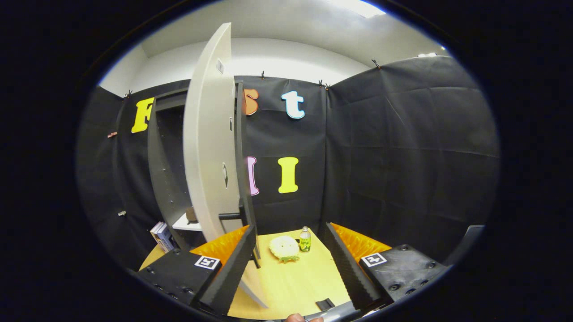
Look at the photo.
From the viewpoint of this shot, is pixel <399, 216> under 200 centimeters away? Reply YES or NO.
YES
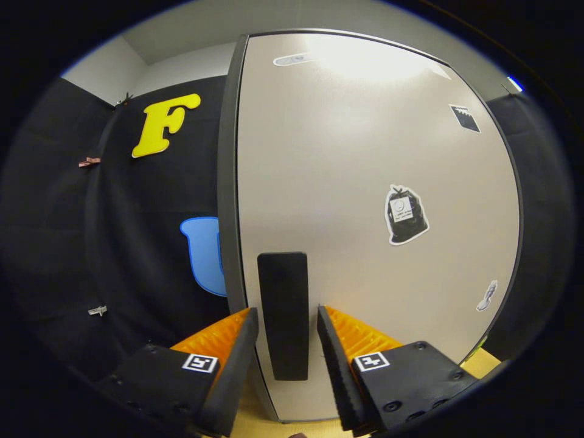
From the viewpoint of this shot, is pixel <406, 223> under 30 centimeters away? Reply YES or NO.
YES
